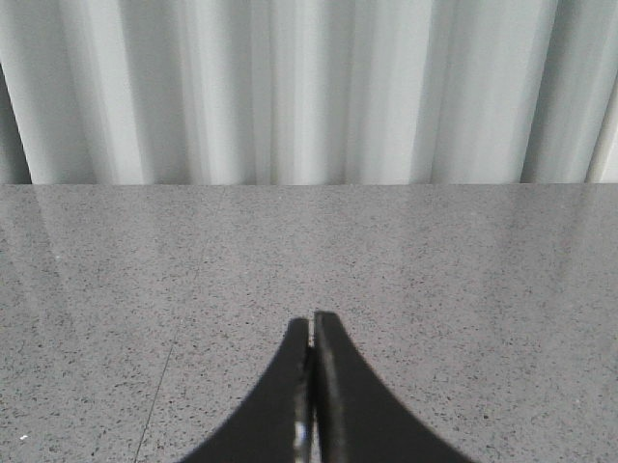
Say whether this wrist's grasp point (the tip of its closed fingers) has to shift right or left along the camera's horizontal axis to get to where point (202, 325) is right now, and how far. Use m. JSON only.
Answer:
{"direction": "left", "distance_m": 0.095}

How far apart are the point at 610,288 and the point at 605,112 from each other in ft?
1.100

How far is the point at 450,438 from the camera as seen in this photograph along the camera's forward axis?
0.324 metres

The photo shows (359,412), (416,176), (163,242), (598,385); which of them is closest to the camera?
(359,412)

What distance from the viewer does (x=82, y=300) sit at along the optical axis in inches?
17.85

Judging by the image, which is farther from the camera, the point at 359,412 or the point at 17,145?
the point at 17,145

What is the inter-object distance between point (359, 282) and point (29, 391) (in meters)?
0.297

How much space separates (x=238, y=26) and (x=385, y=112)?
23.1 centimetres

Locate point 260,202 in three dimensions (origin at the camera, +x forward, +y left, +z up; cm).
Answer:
(65.5, 6.3, 2.5)

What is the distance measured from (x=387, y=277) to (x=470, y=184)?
0.300 meters

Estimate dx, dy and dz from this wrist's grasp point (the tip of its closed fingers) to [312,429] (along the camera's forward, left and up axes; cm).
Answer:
(-2.6, 0.2, -0.8)

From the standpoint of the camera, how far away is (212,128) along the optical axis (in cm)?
67.6

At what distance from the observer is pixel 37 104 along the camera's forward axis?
2.140 ft

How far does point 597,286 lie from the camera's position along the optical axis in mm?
485

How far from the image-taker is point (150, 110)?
65.8 centimetres

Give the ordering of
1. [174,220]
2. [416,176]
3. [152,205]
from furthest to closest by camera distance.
[416,176], [152,205], [174,220]

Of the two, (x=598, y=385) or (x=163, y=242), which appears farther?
(x=163, y=242)

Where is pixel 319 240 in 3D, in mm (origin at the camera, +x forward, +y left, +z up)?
(561, -16, -24)

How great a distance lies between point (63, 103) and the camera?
67.0 centimetres

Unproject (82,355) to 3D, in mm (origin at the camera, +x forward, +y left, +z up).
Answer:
(389, 181, -110)

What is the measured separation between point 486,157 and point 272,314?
0.449 metres

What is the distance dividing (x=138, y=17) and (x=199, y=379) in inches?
18.28

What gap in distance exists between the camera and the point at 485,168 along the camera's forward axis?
2.380 feet

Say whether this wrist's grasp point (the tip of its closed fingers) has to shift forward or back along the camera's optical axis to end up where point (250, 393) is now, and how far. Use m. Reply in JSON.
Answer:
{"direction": "back", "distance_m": 0.036}

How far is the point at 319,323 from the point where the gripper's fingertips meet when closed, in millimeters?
11

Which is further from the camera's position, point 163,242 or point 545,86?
point 545,86

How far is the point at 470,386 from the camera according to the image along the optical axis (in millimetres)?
365
